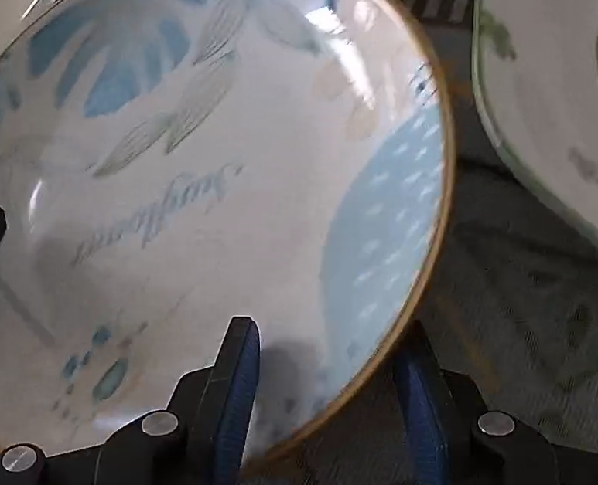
(1) How much farther away does the point at (91, 69) sit than the point at (275, 262) in m? A rough figure will do.
Solution: 0.03 meters
(2) How much farther away does the point at (69, 274) sit than the point at (554, 277) in m? A rough figure will do.
Solution: 0.03 meters
(3) Can you estimate how far the point at (69, 274) is from the point at (91, 69) in m? A rough figure will do.
Solution: 0.08 meters
(4) Say whether the point at (498, 187) sits closer to the lens than the point at (96, 455) does.
Solution: No
(5) How much is the distance from the point at (498, 187) to the point at (275, 262) in m? A rough figure will do.
Solution: 0.07 meters
(6) What is the depth value of the point at (597, 171) in m? A rough figure will do.
Solution: 0.12 meters
